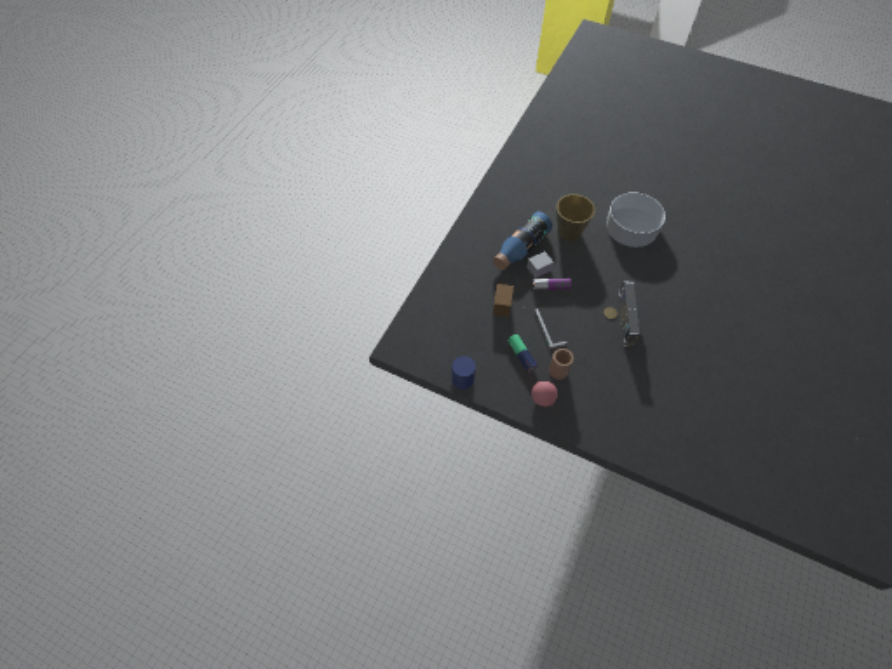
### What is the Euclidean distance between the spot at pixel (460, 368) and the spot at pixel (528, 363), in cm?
12.5

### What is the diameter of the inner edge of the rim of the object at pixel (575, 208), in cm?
6.9

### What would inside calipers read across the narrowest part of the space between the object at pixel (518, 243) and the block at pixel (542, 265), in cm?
1.3

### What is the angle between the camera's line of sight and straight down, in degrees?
32

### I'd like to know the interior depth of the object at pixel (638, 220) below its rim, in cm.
4.1

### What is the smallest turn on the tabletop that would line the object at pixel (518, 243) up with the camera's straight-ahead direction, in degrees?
40

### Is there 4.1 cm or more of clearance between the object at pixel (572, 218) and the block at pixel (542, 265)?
Yes.

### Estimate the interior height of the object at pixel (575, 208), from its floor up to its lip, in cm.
6.9

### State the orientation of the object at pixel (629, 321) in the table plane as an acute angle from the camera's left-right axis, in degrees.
86

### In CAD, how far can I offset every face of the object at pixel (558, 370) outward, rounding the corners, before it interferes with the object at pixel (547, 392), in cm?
2.5

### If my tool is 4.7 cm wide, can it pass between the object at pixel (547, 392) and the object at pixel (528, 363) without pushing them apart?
No.

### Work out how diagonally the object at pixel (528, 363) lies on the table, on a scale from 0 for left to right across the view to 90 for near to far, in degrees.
64

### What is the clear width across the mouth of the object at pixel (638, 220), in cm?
10.6

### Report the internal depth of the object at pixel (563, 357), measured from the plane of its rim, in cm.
4.3

